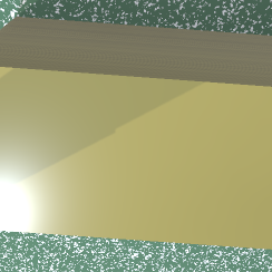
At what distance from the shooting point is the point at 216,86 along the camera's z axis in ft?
0.321

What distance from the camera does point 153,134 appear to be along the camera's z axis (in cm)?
10.2

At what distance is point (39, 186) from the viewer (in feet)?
0.347

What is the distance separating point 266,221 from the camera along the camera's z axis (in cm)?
11.6

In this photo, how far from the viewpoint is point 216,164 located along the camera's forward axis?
107 mm

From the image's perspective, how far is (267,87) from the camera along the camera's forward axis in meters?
0.099
